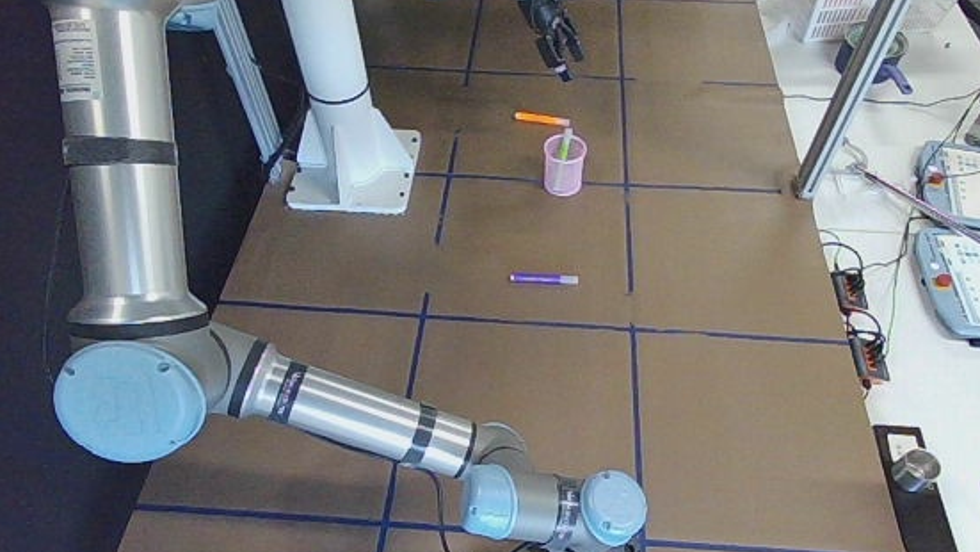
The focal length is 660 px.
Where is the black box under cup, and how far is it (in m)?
(923, 519), 1.068 m
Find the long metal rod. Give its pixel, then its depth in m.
(883, 184), 1.589 m
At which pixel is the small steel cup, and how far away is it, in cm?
(913, 472), 107.8 cm
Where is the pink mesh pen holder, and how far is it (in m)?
(562, 162), 1.455 m
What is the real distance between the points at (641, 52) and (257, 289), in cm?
119.1
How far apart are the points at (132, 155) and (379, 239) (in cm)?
81.9
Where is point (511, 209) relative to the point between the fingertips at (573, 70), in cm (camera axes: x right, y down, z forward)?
-12.8, 27.1, 7.3
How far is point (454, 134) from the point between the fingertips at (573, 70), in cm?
34.5
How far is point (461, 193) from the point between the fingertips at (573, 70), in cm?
34.6
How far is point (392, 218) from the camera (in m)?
1.403
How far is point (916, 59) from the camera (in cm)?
193.7
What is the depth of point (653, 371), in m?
1.187
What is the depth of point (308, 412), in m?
0.760
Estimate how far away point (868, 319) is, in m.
1.374
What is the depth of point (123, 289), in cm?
57.3
